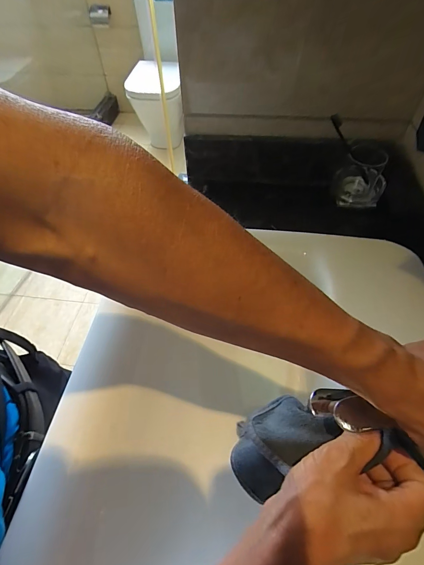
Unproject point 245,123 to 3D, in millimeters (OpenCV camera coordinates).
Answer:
(70, -329, 622)

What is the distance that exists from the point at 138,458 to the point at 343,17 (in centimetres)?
68.2

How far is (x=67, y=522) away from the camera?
0.943 ft

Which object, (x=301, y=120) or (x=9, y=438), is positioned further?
(x=301, y=120)

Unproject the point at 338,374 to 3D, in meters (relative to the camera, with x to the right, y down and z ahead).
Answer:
(0.075, 0.054, 0.177)

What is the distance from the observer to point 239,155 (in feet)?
2.20

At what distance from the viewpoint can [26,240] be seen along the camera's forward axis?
0.13 m

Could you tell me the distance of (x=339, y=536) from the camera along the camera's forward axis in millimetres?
178

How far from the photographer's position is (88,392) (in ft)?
1.11

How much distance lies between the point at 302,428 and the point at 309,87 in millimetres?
574

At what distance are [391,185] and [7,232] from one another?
25.58 inches

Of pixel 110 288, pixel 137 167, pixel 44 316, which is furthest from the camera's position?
pixel 44 316

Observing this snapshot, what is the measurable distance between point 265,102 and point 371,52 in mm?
190

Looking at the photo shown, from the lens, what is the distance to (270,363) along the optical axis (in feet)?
1.51

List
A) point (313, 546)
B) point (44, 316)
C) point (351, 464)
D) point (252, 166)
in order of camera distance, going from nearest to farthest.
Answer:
1. point (313, 546)
2. point (351, 464)
3. point (252, 166)
4. point (44, 316)

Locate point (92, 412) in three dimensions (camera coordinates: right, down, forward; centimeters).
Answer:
(-13.1, 14.4, 33.2)

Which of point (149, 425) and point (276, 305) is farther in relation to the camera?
point (149, 425)

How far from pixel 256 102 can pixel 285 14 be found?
0.454ft

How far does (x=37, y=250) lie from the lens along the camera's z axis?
0.429ft

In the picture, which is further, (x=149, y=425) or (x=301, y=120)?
(x=301, y=120)

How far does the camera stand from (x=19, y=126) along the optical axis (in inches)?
4.35

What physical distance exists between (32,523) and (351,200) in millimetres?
688

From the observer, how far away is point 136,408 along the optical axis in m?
0.35
